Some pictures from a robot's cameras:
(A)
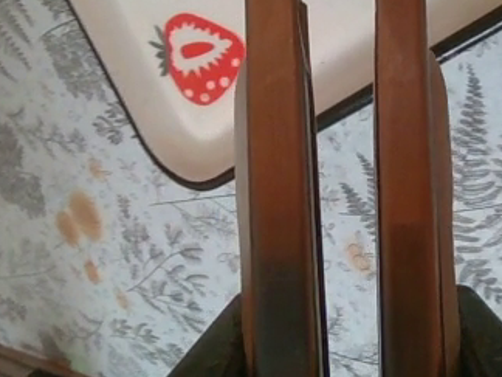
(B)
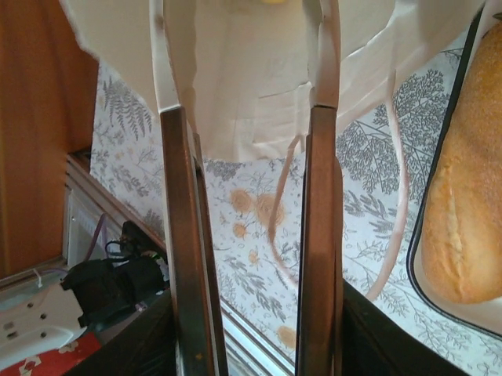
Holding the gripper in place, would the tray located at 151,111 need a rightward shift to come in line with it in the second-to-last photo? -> Yes.
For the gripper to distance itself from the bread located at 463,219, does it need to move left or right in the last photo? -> Left.
